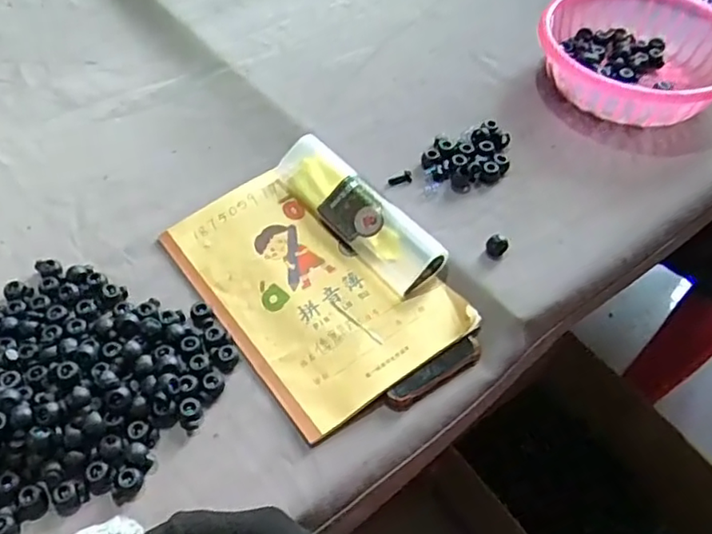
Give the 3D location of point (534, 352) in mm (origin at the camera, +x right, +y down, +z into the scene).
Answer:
(122, 58, 434)

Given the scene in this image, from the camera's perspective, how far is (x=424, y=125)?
21.49 inches

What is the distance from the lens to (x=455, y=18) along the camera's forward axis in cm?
63.9

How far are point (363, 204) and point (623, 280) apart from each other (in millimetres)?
202

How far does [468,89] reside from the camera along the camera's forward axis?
57.4cm

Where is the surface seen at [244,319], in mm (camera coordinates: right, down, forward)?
(-79, 37, 439)

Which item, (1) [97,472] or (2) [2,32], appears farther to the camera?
(2) [2,32]

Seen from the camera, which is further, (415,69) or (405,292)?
(415,69)

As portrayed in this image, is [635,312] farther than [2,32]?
Yes

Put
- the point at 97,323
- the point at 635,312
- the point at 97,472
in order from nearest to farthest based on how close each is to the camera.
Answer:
the point at 97,472, the point at 97,323, the point at 635,312

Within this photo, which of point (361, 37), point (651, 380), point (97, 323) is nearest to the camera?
point (97, 323)

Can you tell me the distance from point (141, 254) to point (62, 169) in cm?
12.8

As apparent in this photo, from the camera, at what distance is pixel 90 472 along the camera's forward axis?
361mm

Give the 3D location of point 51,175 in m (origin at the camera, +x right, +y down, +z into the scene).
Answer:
(-0.260, -0.078, 0.527)

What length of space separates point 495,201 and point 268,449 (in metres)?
0.258

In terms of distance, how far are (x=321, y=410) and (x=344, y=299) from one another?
3.27 inches

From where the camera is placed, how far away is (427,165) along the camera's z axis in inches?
20.37

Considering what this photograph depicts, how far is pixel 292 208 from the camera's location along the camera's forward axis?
1.619 ft

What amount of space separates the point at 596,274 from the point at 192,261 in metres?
0.295

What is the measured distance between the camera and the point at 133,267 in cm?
46.9

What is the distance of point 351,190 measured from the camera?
0.473 m

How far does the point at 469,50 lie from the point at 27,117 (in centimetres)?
41.9

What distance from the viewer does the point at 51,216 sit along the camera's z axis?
0.500 metres
